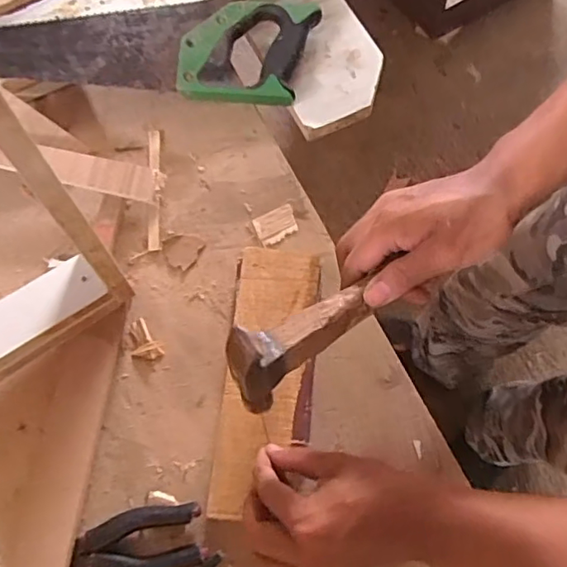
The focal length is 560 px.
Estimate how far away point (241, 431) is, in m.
0.474
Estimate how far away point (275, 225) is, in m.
0.549
